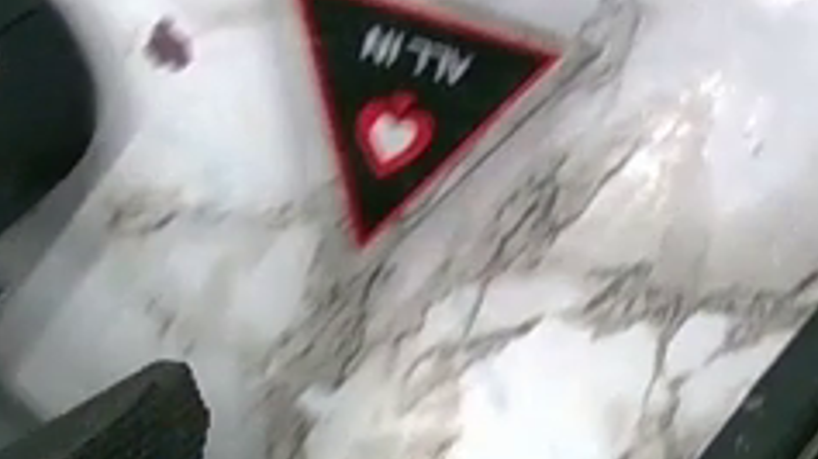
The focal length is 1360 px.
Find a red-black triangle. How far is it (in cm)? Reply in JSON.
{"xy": [415, 84], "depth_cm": 26.9}
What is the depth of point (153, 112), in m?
0.26
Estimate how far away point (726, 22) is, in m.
0.29
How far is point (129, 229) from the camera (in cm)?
26.4
